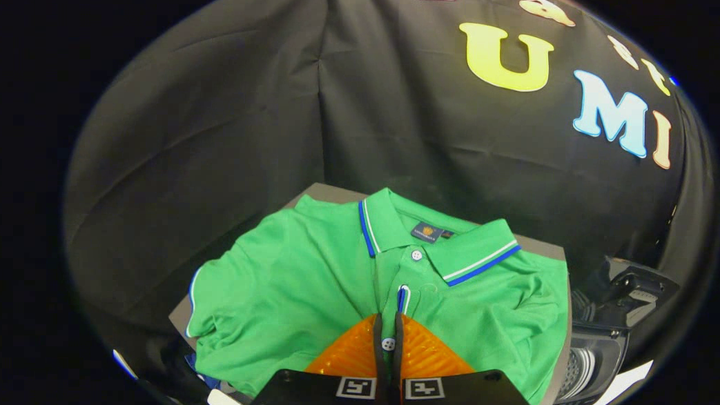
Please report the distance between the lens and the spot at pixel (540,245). 24.1 centimeters
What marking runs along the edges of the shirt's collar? Blue and white stripes
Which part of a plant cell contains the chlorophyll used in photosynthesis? Chlorophyll is found in the chloroplasts.
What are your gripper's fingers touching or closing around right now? The shirt's button placket
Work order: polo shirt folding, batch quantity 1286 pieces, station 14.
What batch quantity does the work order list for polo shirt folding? The work order lists a batch quantity of 1286 pieces.
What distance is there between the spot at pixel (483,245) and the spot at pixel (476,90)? 65.7 centimeters
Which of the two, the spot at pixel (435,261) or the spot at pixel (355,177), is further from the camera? The spot at pixel (355,177)
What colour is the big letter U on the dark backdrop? The letter U is yellow.
